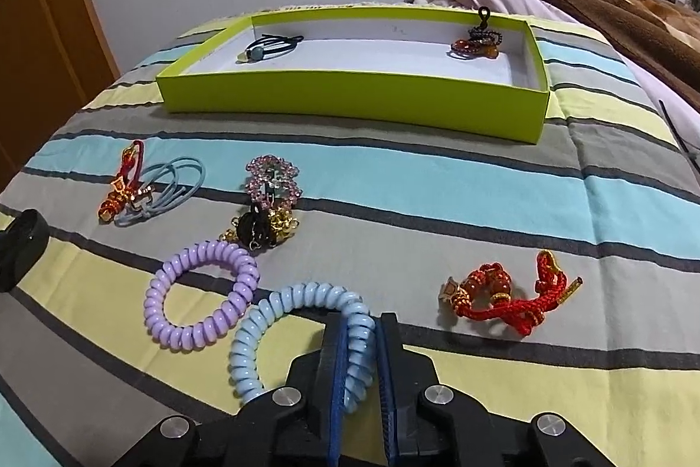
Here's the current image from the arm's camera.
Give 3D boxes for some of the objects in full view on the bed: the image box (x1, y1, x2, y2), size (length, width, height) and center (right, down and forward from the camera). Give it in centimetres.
1. red braided bracelet: [439, 250, 583, 337]; [4.7, 2.5, 2.2]; [5.5, 2.1, 11.7] cm

